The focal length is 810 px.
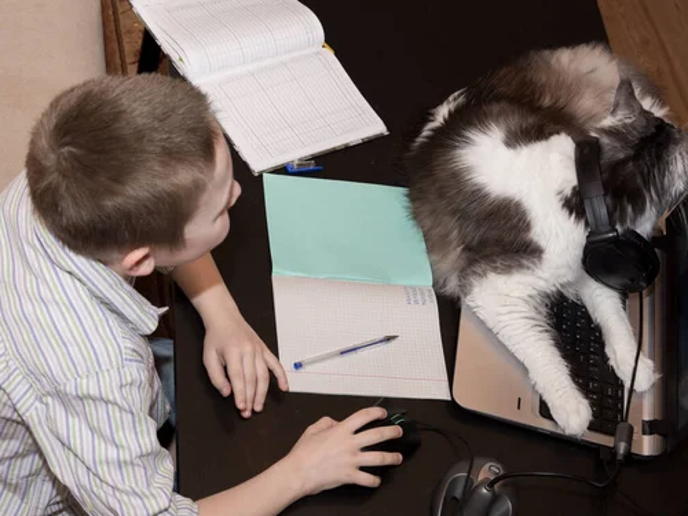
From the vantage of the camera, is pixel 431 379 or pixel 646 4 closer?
pixel 431 379

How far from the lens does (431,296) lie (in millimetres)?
1252

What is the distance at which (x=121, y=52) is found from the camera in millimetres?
1909

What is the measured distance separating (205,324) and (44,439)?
0.97 ft

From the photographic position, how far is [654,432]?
45.2 inches

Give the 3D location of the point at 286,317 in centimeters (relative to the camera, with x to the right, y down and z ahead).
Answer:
(-8, 9, 118)

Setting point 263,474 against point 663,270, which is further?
point 663,270

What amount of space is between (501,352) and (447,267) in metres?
0.16

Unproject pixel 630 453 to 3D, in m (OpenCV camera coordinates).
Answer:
(0.40, 0.27, 1.13)

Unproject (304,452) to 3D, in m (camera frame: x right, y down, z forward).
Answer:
(-0.05, 0.24, 1.01)

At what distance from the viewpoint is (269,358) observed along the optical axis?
110 centimetres

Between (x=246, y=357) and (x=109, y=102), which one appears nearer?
(x=109, y=102)

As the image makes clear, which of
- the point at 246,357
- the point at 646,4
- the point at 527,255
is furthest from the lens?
the point at 646,4

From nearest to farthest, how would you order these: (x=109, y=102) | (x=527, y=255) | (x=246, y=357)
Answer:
(x=109, y=102) → (x=246, y=357) → (x=527, y=255)

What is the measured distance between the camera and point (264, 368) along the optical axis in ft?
3.58

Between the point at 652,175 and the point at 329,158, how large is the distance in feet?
1.69

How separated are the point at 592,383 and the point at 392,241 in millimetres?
371

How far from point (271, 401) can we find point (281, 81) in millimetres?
600

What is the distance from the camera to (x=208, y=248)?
3.33 ft

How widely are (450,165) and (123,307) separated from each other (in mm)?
609

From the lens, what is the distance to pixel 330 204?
1304 millimetres

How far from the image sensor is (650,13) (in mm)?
2904

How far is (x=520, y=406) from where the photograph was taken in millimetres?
1139
